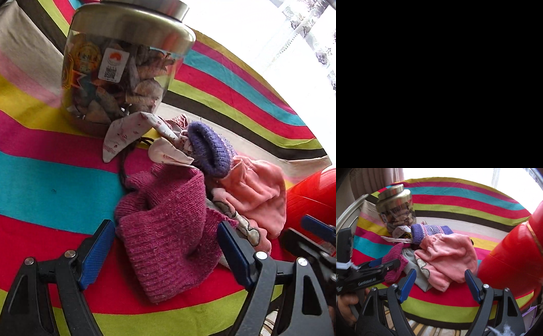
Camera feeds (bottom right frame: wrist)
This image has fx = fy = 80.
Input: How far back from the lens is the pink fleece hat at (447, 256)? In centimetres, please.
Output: Approximately 17.1 centimetres.
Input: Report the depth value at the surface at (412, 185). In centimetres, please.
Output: Approximately 35.9 centimetres.
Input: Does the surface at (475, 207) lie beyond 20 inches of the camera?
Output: no
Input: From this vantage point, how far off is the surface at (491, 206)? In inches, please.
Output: The depth is 12.5 inches.
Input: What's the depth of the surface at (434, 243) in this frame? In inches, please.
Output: Close to 7.2 inches.
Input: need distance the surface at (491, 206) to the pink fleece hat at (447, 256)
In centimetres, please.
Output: The distance is about 38.0 centimetres.
